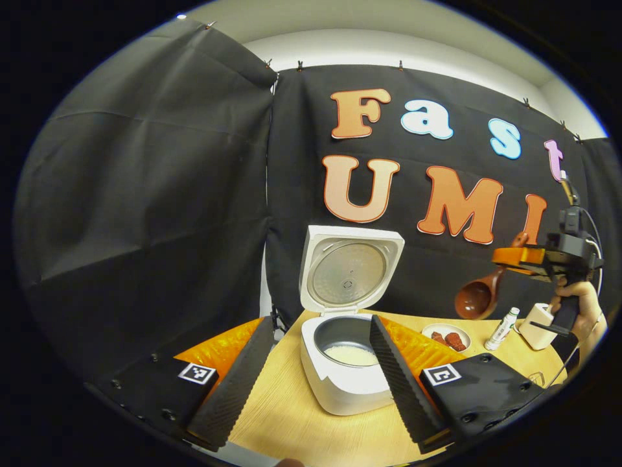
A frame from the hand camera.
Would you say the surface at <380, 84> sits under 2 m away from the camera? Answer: Yes.
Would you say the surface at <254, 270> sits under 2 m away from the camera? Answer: Yes.
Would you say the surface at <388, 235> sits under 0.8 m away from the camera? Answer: Yes.
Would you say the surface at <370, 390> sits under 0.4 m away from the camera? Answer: Yes.
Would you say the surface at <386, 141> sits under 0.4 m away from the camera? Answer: No.
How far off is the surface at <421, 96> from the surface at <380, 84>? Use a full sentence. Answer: The straight-line distance between the surface at <380, 84> and the surface at <421, 96> is 205 mm.
